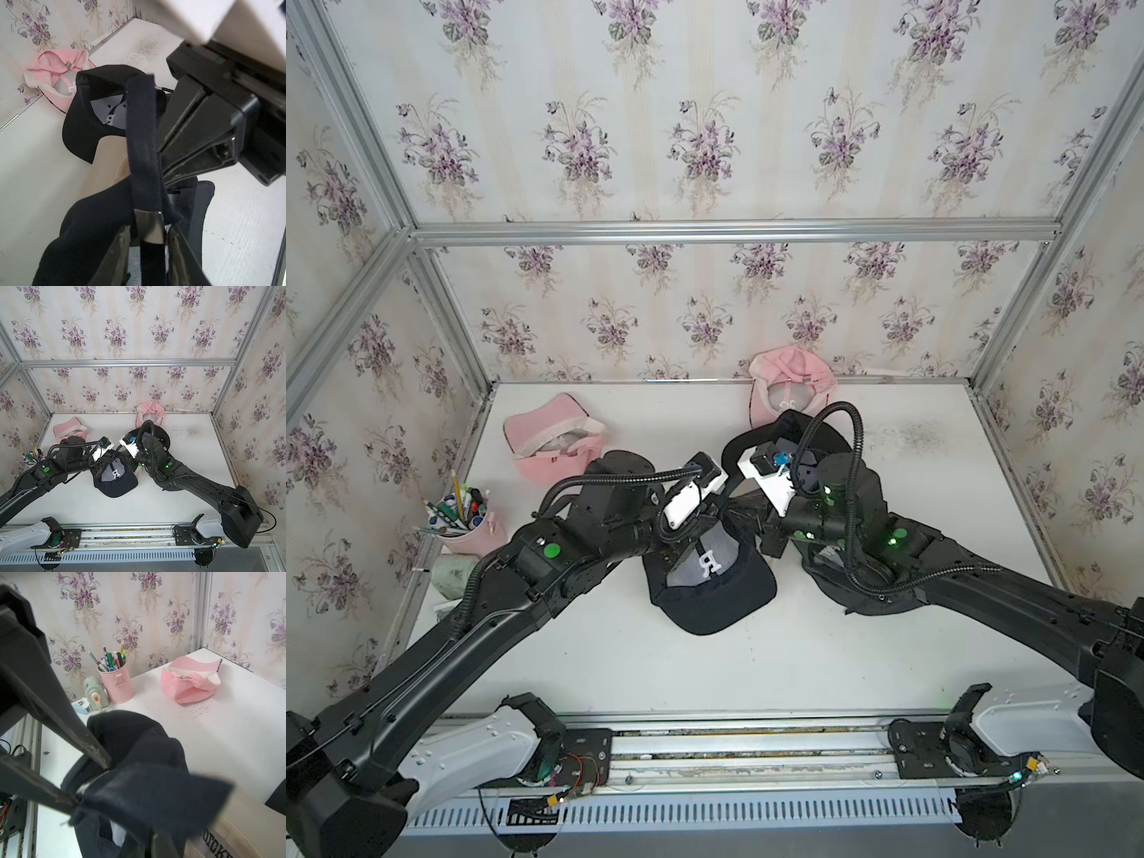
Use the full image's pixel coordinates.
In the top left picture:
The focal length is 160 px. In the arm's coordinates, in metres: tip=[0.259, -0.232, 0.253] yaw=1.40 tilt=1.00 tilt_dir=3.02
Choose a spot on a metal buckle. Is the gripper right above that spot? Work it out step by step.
Metal buckle: at (148, 226)
Going straight down, the gripper lands at: (149, 232)
Error right in the picture ~ 0.001 m
Error up in the picture ~ 0.001 m
Picture right, in the arm's axes = (cos(yaw), sin(yaw)) = (cos(1.40), sin(1.40)) = (0.170, 0.985)
Picture up, in the arm's axes = (-sin(yaw), cos(yaw)) = (-0.985, 0.170)
Move = error right * picture right + error up * picture up = 0.001 * (0.170, 0.985) + 0.001 * (-0.985, 0.170) = (-0.001, 0.001) m
New position = tip + move = (0.259, -0.232) + (-0.001, 0.001) = (0.258, -0.231) m
Distance to move = sqrt((-0.001)**2 + 0.001**2) = 0.001 m
Lined up (within 0.02 m)? 0.001 < 0.02, so yes
